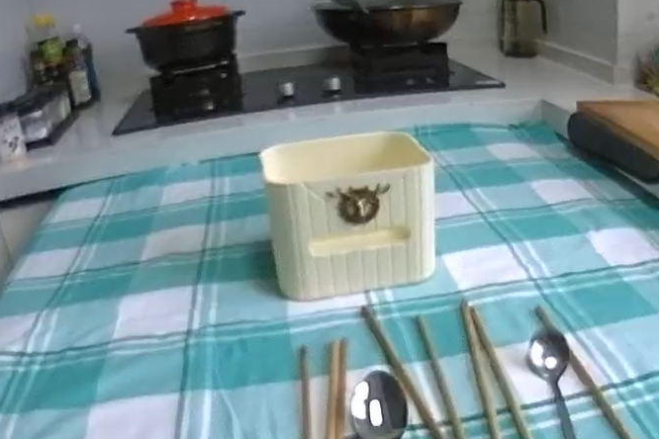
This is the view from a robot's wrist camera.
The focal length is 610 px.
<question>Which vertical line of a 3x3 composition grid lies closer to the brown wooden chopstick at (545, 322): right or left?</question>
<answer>right</answer>
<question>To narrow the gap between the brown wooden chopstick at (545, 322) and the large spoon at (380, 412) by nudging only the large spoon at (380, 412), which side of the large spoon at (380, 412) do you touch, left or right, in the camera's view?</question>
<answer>left</answer>
